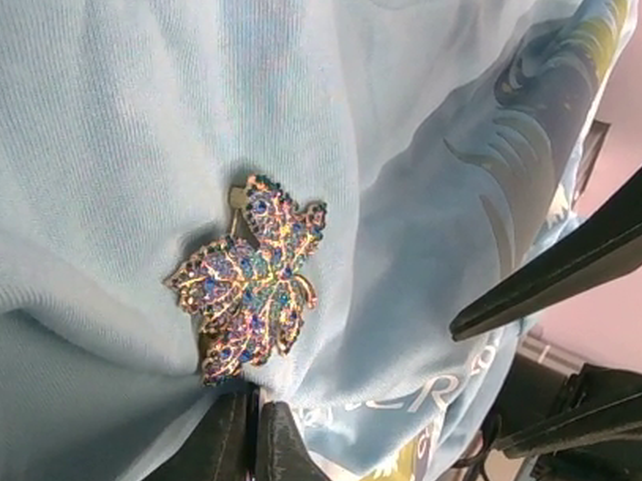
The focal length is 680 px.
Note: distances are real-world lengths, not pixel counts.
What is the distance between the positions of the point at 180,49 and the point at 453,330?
0.110m

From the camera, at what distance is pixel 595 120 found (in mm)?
660

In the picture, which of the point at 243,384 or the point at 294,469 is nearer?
the point at 294,469

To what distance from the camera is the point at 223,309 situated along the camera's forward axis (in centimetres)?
12.8

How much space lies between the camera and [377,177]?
188 millimetres

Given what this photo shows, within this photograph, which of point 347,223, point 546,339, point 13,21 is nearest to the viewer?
point 13,21

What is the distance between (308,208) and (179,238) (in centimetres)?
3.7

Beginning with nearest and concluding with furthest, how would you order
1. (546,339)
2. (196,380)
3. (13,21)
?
1. (13,21)
2. (196,380)
3. (546,339)

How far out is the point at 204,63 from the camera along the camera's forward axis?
4.07 inches

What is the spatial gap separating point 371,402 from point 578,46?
0.168 m

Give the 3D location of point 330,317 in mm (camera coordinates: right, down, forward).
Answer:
(2, 19, 163)

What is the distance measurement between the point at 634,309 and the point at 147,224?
2.440 ft

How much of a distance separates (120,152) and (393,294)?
0.110 m

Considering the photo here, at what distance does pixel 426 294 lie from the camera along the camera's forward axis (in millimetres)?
192

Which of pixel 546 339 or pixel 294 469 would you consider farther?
pixel 546 339

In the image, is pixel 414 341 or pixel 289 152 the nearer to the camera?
pixel 289 152

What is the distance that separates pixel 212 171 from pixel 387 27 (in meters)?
0.062

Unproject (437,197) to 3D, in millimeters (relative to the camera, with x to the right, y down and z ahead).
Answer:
(35, -12, 209)

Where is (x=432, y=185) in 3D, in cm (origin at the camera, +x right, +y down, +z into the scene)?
(3.4, -1.6, 21.0)

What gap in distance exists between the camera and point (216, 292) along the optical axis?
0.410ft

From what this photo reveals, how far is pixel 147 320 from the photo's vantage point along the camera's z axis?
0.111m

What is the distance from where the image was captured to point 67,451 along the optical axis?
10.5cm

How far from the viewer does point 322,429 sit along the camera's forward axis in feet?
0.605
